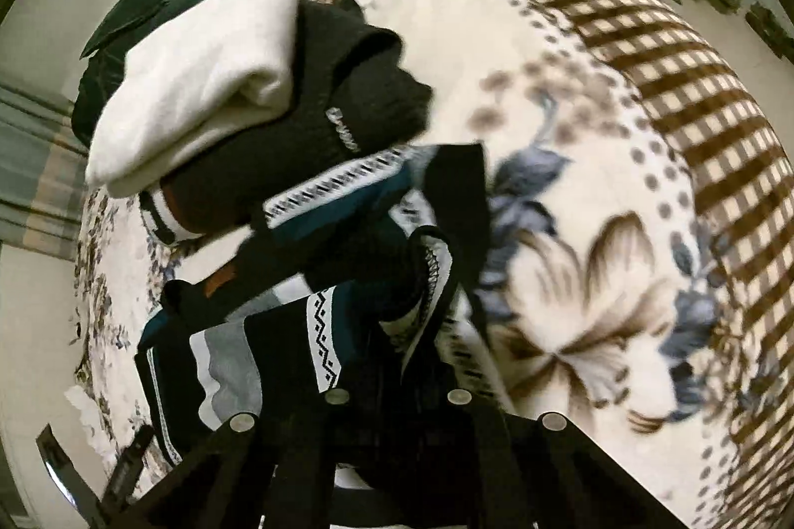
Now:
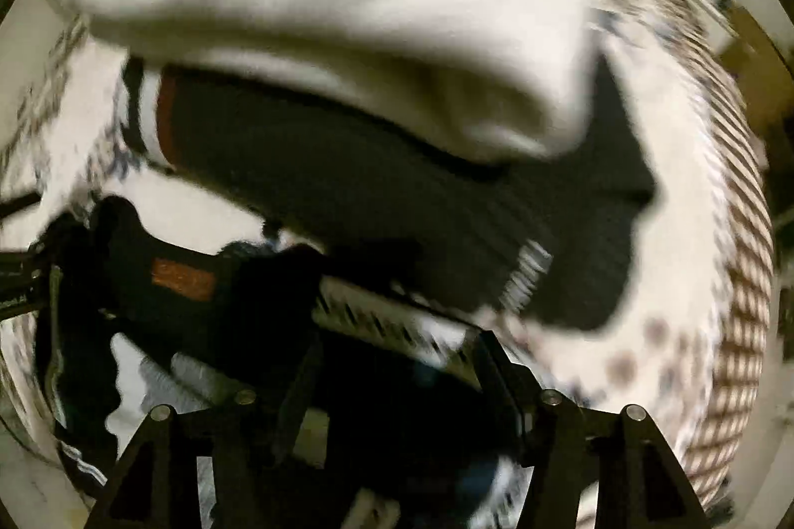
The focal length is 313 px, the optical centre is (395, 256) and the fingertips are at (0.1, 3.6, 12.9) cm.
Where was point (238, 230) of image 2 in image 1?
[240, 237]
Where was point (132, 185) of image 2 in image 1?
[181, 274]
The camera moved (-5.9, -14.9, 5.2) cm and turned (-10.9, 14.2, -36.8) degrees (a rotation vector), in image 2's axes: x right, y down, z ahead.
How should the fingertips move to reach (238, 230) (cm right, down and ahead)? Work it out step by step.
Same point in image 1: (240, 237)
Lens distortion: too large to triangulate
Depth ≈ 15.6 cm
Right of the camera ≈ -8.6 cm
Down from the camera ≈ -1.4 cm
Offset = (right, down, depth) − fingertips = (-8.6, -1.4, 15.6) − (0.1, 3.6, 12.9) = (-8.7, -5.0, 2.7) cm
Would the fingertips close on that exact spot? no
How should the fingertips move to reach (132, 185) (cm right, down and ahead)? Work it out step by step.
Same point in image 1: (181, 274)
Lens distortion: too large to triangulate
Depth ≈ 17.0 cm
Right of the camera ≈ -20.2 cm
Down from the camera ≈ -5.4 cm
Offset = (right, down, depth) − fingertips = (-20.2, -5.4, 17.0) − (0.1, 3.6, 12.9) = (-20.3, -9.0, 4.1) cm
Would the fingertips close on that exact spot? no
